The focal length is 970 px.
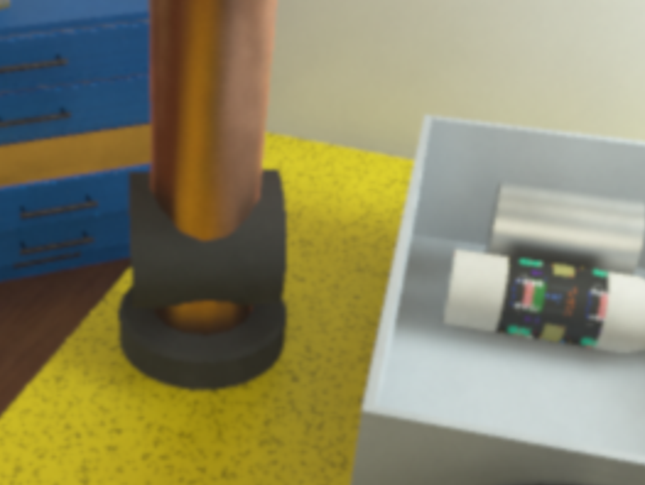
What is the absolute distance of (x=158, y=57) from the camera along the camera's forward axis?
596 mm

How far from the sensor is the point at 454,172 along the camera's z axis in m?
0.90

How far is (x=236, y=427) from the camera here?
2.267ft

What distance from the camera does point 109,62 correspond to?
1791 millimetres

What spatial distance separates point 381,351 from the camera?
58.7 centimetres

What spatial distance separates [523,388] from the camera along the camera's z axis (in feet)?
2.48
